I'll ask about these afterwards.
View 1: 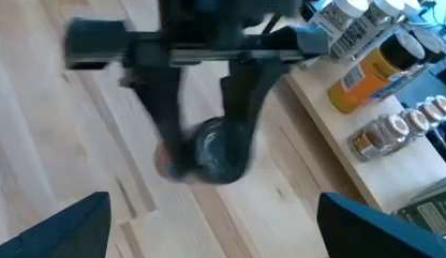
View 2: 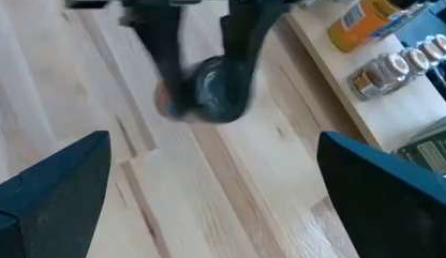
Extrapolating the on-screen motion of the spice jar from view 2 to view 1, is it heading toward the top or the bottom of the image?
the bottom
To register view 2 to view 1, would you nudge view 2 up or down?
down
